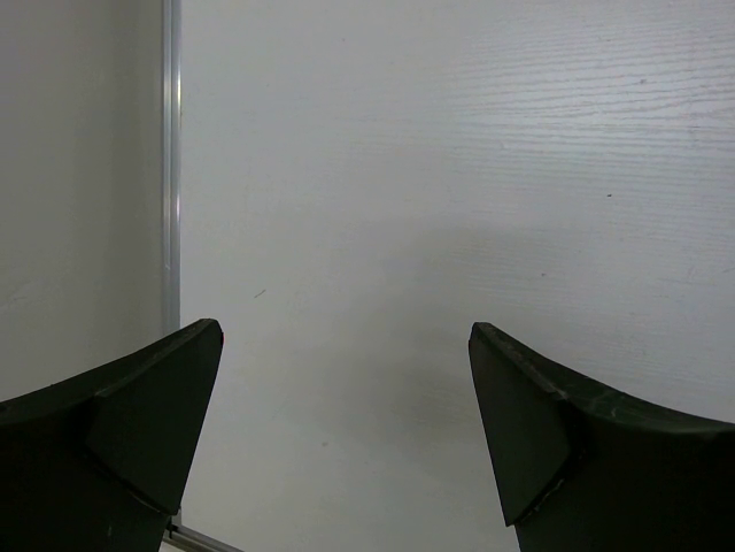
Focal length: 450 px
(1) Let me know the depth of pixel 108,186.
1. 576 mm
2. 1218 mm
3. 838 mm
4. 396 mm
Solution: 4. 396 mm
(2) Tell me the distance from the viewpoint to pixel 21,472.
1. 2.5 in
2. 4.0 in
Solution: 1. 2.5 in
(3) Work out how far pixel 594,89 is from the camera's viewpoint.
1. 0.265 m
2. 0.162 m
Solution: 1. 0.265 m
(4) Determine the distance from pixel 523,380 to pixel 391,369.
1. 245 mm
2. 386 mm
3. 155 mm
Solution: 1. 245 mm
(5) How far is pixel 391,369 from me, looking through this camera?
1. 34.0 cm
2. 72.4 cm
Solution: 1. 34.0 cm
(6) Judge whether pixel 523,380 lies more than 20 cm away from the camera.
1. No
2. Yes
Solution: 1. No
